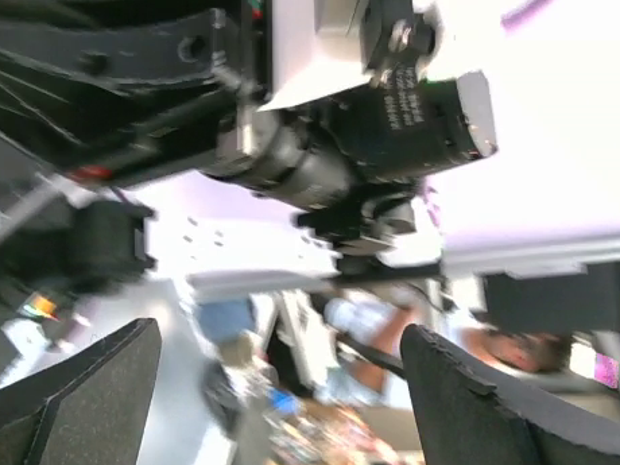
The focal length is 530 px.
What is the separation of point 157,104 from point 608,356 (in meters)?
3.755

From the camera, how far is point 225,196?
807 mm

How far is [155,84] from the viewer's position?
0.521 ft

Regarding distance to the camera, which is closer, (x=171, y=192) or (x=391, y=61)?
(x=391, y=61)

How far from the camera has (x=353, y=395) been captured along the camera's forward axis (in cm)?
153.6

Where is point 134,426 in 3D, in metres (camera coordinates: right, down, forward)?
(-0.042, 0.046, 0.121)

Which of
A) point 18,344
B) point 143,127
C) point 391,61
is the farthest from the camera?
point 18,344

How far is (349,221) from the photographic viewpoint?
0.962 ft

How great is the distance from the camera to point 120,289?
47.7 cm

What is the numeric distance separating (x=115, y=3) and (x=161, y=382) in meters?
0.666

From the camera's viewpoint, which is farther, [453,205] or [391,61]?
[453,205]

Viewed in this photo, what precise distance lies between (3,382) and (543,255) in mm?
722

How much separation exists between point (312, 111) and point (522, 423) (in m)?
0.183

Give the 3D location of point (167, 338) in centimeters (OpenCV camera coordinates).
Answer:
(-21.7, 16.3, 78.5)

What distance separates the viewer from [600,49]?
2.073 ft

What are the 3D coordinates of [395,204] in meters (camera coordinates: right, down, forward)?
(0.048, -0.016, 0.303)

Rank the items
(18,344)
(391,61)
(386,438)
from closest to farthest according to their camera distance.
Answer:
(391,61) < (18,344) < (386,438)

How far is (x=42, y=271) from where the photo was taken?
19.41 inches

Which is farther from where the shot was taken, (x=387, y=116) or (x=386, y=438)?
(x=386, y=438)

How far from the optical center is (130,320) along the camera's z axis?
69.2cm

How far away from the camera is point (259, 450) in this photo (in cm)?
289.0

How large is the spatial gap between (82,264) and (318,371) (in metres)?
1.099

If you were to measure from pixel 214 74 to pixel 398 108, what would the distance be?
0.299 feet
